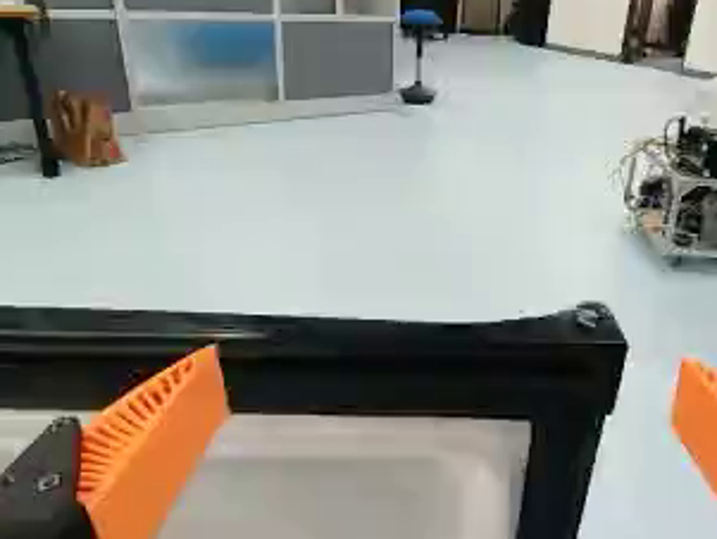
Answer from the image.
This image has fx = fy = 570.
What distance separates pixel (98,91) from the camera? roughly 3.26 m
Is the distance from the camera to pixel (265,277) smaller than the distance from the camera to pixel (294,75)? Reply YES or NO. YES
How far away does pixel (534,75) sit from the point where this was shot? roughly 5.70 m
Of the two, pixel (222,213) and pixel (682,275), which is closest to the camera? pixel (682,275)
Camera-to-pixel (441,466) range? roughly 0.22 m
